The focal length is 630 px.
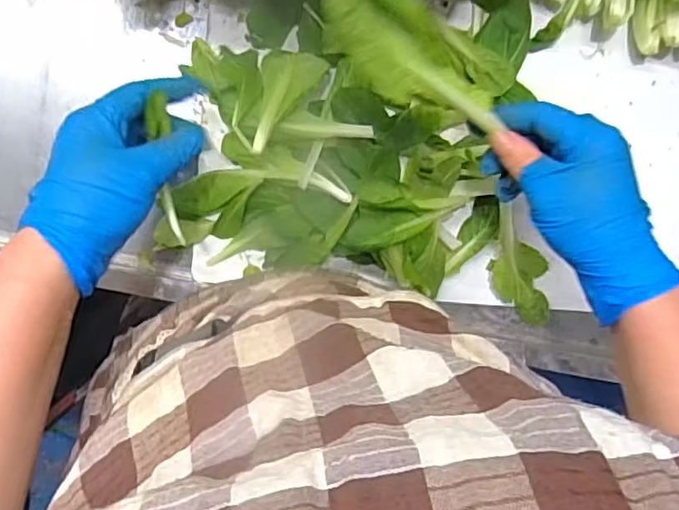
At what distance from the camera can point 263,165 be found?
0.517m

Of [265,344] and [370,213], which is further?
[370,213]

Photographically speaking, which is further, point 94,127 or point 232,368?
point 94,127

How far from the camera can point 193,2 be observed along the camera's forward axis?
51.9 centimetres

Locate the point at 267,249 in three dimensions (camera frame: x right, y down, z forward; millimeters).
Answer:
(-61, -4, 533)

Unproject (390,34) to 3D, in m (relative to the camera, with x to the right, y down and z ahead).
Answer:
(0.030, -0.127, 0.360)

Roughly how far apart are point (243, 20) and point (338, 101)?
11.1 cm

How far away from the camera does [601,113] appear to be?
0.546 m

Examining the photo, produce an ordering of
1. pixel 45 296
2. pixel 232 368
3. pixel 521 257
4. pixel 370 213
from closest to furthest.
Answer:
1. pixel 232 368
2. pixel 45 296
3. pixel 370 213
4. pixel 521 257

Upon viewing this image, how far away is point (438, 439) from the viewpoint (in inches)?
7.98

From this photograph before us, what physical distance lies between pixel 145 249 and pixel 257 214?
0.329 ft

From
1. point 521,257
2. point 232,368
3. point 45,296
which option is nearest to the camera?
point 232,368

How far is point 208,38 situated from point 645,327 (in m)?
0.391

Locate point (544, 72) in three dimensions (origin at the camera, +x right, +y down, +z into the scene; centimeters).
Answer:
(18.4, -16.3, 55.7)

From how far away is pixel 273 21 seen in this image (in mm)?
513

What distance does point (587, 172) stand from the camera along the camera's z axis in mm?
377

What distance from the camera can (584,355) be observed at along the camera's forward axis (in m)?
0.552

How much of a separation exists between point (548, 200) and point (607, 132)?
0.053 meters

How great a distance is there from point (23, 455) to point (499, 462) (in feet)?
0.868

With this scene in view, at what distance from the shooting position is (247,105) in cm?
48.4

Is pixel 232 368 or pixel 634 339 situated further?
pixel 634 339

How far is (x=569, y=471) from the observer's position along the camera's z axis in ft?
0.624

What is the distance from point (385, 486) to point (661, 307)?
0.811ft
